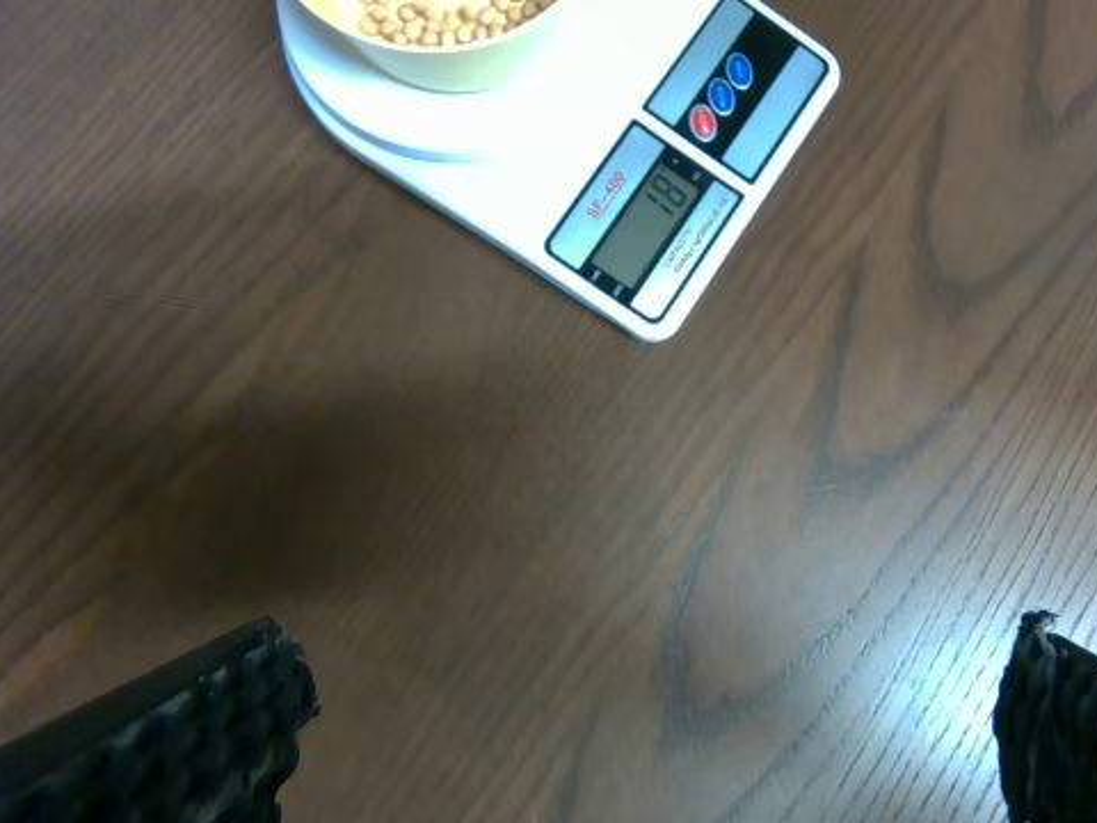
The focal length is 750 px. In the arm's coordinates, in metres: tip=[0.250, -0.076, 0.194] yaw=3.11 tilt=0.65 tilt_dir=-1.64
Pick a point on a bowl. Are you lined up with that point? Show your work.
Bowl: at (467, 67)
Going straight down, the gripper lands at: (643, 597)
Offset right in the image ~ -0.063 m
Offset up in the image ~ 0.180 m
Image right, in the arm's axes = (cos(yaw), sin(yaw)) = (cos(3.11), sin(3.11)) = (-1.000, 0.032)
Image up, in the arm's axes = (-sin(yaw), cos(yaw)) = (-0.032, -1.000)
Move = offset right * image right + offset up * image up = -0.063 * (-1.000, 0.032) + 0.180 * (-0.032, -1.000) = (0.057, -0.182) m
Goal = tip + move = (0.250, -0.076) + (0.057, -0.182) = (0.307, -0.258) m
Distance to move = sqrt(0.057**2 + (-0.182)**2) = 0.191 m
Lined up (within 0.02 m)? 0.191 >= 0.02, so no
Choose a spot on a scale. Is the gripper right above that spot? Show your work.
Scale: at (604, 163)
Going straight down, the gripper lands at: (643, 597)
Offset right in the image ~ -0.017 m
Offset up in the image ~ 0.173 m
Image right, in the arm's axes = (cos(yaw), sin(yaw)) = (cos(3.11), sin(3.11)) = (-1.000, 0.032)
Image up, in the arm's axes = (-sin(yaw), cos(yaw)) = (-0.032, -1.000)
Move = offset right * image right + offset up * image up = -0.017 * (-1.000, 0.032) + 0.173 * (-0.032, -1.000) = (0.011, -0.174) m
Goal = tip + move = (0.250, -0.076) + (0.011, -0.174) = (0.261, -0.250) m
Distance to move = sqrt(0.011**2 + (-0.174)**2) = 0.174 m
Lined up (within 0.02 m)? 0.174 >= 0.02, so no
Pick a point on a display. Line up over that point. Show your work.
Display: at (661, 204)
Going straight down, the gripper lands at: (643, 597)
Offset right in the image ~ 0.006 m
Offset up in the image ~ 0.157 m
Image right, in the arm's axes = (cos(yaw), sin(yaw)) = (cos(3.11), sin(3.11)) = (-1.000, 0.032)
Image up, in the arm's axes = (-sin(yaw), cos(yaw)) = (-0.032, -1.000)
Move = offset right * image right + offset up * image up = 0.006 * (-1.000, 0.032) + 0.157 * (-0.032, -1.000) = (-0.011, -0.157) m
Goal = tip + move = (0.250, -0.076) + (-0.011, -0.157) = (0.239, -0.233) m
Distance to move = sqrt((-0.011)**2 + (-0.157)**2) = 0.157 m
Lined up already (within 0.02 m)? 0.157 >= 0.02, so no
